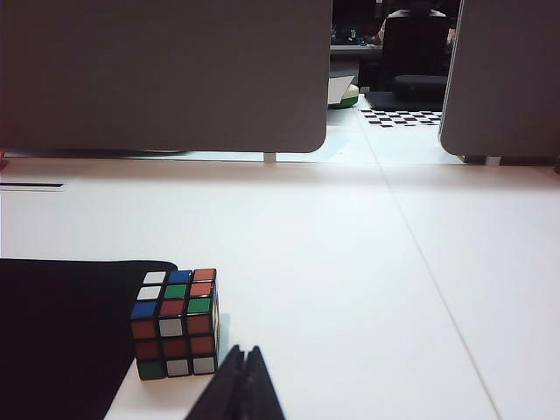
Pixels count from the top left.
1. Which one is closer up, the point at 338,85 or the cube @ 175,324? Answer in JSON.
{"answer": "cube @ 175,324"}
2. Which one is closer up, the point at 19,283 or the point at 402,94? Answer in JSON.
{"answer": "point at 19,283"}
3. Which one is closer up, the point at 5,206 or the point at 32,157? Answer in JSON.
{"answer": "point at 5,206"}
4. Which one is closer up, the point at 458,279 or the point at 296,157? Answer in JSON.
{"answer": "point at 458,279"}
